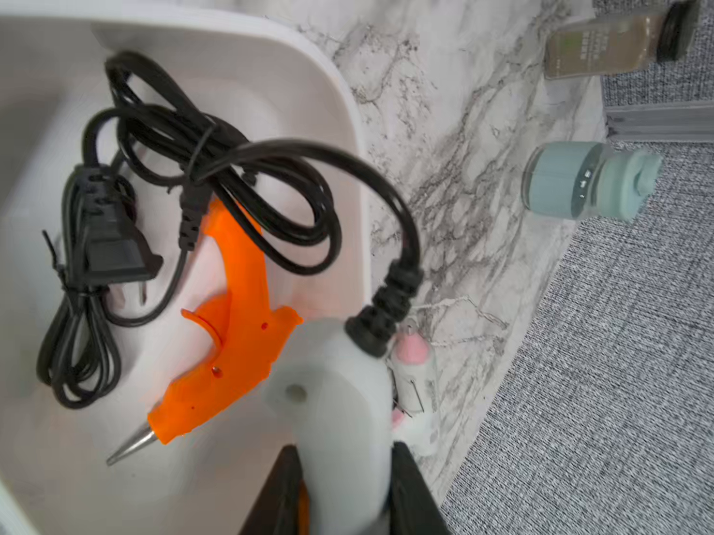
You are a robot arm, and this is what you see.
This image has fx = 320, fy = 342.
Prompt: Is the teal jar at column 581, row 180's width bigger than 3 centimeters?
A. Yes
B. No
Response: A

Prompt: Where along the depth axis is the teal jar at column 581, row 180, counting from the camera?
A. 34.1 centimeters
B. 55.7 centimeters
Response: A

